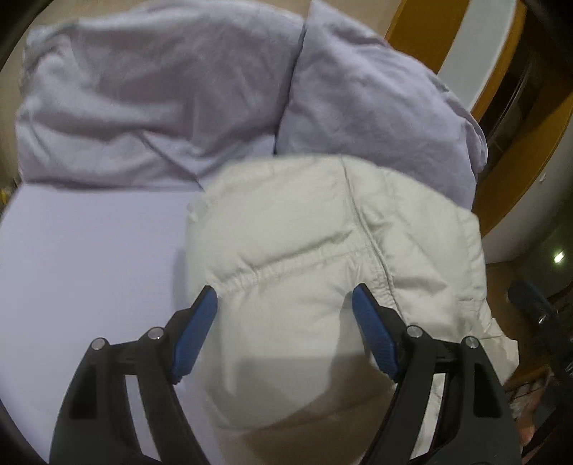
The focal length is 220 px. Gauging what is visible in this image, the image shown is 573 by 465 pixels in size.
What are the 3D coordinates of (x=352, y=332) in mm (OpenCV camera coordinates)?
(36, 53, 107)

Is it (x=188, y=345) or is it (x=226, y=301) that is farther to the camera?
(x=226, y=301)

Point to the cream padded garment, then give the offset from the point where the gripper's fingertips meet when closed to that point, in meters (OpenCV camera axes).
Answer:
(322, 250), offset (0.022, -0.024, 0.001)

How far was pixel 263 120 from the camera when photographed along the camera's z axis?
34.6cm

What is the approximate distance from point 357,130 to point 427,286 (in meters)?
0.281

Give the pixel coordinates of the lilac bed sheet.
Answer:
(89, 268)

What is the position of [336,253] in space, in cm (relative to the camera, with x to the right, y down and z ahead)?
(3.1, 1.2, 13.0)

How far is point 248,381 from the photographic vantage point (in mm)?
97

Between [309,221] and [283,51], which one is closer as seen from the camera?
[309,221]

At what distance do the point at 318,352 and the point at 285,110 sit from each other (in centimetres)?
38.0

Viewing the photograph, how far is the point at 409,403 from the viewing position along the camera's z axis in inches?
1.57

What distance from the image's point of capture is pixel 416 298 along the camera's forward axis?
0.114m

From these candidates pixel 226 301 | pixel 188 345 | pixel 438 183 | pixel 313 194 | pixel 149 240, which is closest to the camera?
pixel 188 345

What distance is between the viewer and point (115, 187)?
29.9cm

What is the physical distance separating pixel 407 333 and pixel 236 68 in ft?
1.163

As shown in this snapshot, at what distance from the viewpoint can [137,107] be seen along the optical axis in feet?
0.789

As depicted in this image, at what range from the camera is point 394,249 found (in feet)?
0.414

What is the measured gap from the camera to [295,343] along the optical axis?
0.105m

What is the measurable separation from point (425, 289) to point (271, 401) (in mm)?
111
